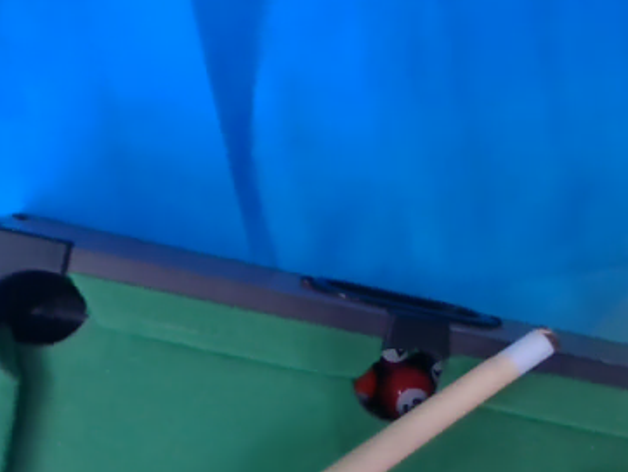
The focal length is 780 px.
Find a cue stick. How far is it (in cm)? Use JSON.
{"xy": [387, 448], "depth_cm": 29.3}
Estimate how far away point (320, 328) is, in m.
0.30
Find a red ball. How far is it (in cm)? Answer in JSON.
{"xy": [406, 382], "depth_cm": 34.4}
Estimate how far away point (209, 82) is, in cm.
34.7
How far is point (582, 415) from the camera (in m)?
0.31
